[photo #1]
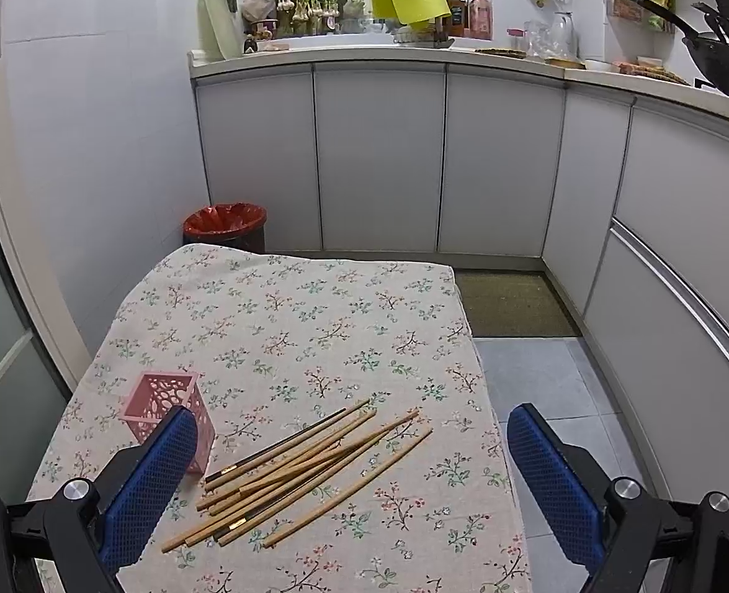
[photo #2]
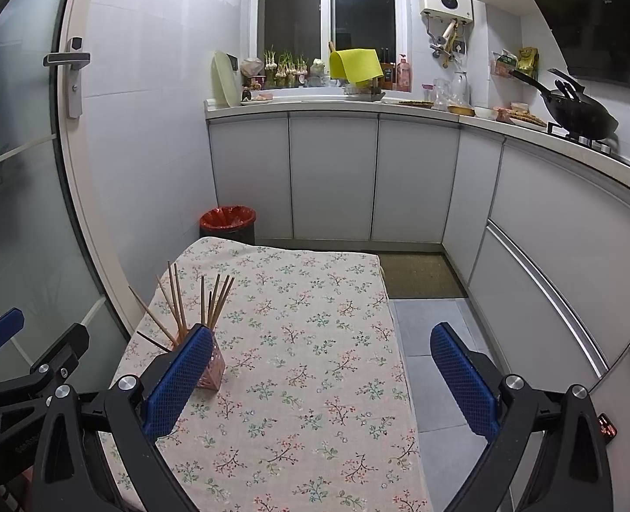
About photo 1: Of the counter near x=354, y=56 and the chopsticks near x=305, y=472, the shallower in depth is the chopsticks.
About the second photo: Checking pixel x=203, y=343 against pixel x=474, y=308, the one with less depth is pixel x=203, y=343.
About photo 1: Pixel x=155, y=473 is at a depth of 82 mm.
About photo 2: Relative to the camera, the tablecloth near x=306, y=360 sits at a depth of 505 mm.
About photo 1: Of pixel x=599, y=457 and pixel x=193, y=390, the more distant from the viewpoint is pixel x=599, y=457.
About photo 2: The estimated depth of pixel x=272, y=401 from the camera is 422 mm.
